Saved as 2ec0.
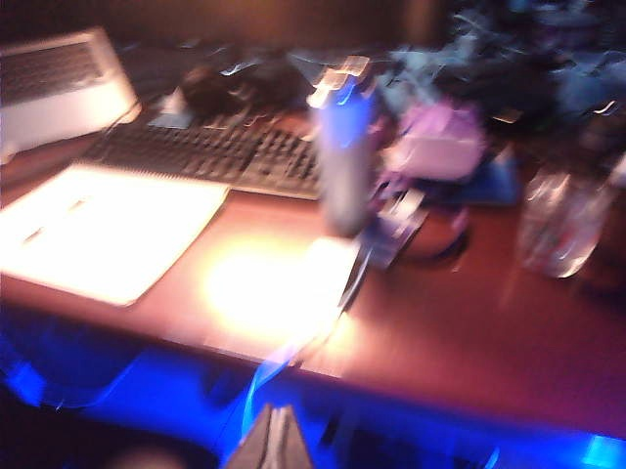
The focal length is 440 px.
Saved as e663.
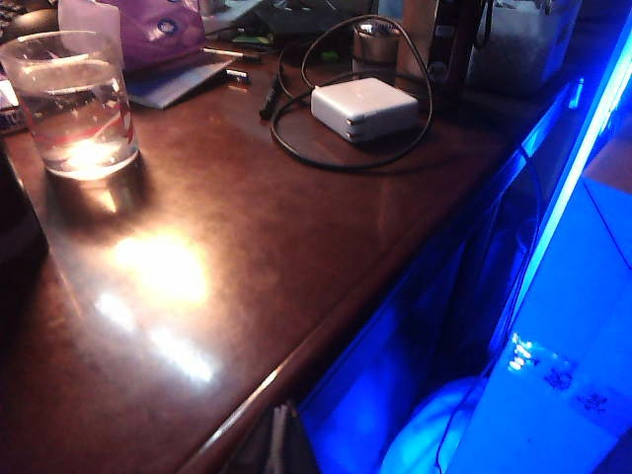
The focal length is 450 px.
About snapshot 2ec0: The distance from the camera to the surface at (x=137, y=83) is 923 mm.
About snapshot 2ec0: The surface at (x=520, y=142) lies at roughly 720 mm from the camera.
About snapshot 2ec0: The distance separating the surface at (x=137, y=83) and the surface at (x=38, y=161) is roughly 277 mm.
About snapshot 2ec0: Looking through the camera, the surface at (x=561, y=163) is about 660 mm away.
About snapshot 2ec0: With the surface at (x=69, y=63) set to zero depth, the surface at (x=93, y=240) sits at -195 mm.
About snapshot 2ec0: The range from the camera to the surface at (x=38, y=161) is 745 mm.
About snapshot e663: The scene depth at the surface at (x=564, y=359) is 382 mm.
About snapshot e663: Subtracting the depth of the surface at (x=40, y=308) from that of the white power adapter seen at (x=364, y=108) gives 163 mm.
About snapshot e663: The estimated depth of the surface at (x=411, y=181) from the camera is 362 mm.
